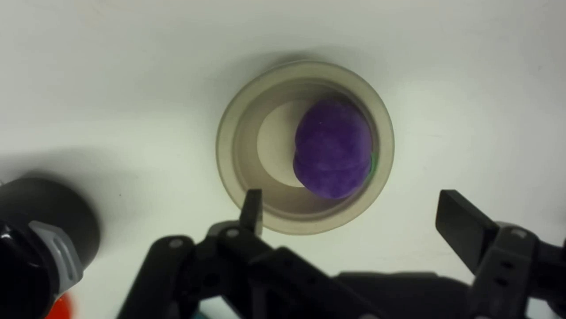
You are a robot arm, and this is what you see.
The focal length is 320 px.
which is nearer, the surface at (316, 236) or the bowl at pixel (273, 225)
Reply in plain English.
Of the surface at (316, 236) and the bowl at pixel (273, 225), the camera is closer to the bowl at pixel (273, 225).
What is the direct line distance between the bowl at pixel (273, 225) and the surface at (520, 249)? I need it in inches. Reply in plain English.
The bowl at pixel (273, 225) and the surface at (520, 249) sit about 8.8 inches from each other.
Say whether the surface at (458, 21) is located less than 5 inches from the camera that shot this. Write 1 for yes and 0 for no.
0
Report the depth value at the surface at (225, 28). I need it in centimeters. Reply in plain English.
Seen from the camera, the surface at (225, 28) lies at a depth of 28.5 centimeters.
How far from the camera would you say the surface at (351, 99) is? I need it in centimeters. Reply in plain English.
The surface at (351, 99) lies at roughly 28.3 centimeters from the camera.
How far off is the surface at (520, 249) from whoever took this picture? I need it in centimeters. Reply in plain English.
The depth of the surface at (520, 249) is 10.3 centimeters.
